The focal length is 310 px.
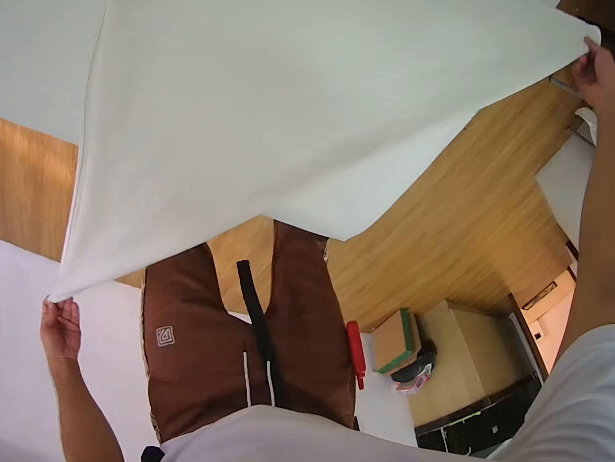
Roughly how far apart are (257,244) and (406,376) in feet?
4.72

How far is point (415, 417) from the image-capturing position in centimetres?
175.7

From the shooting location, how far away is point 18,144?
672 millimetres

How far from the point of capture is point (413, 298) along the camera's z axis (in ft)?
6.21

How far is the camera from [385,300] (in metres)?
1.84

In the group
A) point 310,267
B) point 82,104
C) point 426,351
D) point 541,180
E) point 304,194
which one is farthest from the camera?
point 426,351

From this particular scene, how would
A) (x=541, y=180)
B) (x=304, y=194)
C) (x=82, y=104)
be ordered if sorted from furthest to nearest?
(x=541, y=180), (x=304, y=194), (x=82, y=104)

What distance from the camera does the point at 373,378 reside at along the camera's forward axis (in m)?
1.92

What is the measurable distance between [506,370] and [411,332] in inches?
38.38

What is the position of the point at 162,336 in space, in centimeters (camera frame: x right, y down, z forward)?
(-22.5, 16.9, 42.7)

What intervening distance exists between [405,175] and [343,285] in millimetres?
1223

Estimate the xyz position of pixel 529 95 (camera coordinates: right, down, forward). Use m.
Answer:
(0.893, -0.516, 0.890)

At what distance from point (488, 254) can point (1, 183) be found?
8.653 ft

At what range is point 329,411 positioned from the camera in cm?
44.2

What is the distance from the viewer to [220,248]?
3.883ft

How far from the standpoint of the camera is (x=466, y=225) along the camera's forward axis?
1499 mm

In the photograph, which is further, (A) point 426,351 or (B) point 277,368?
(A) point 426,351

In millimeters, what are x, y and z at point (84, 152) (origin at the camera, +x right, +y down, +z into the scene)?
(-275, -97, 300)

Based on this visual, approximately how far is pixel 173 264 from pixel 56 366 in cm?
29.4

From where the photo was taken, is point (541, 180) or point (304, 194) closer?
point (304, 194)

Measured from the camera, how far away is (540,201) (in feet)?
5.16

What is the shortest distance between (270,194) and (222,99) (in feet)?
0.48

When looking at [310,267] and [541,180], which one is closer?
[310,267]
